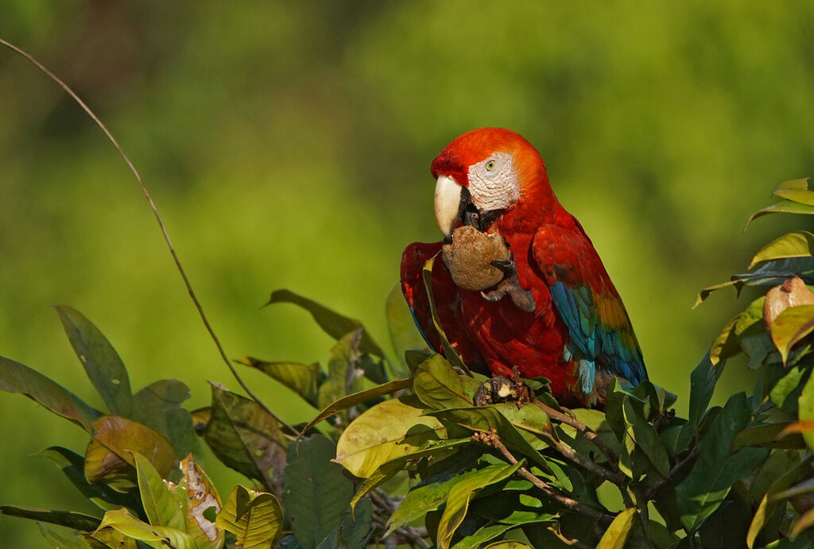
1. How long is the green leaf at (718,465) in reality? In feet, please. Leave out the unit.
0.5
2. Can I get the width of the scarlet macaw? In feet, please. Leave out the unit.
0.8
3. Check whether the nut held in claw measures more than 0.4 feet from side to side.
no
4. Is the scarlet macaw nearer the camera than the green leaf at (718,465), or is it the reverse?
green leaf
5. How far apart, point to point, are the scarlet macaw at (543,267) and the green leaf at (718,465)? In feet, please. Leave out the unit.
1.5
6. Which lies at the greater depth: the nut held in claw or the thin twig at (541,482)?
nut held in claw
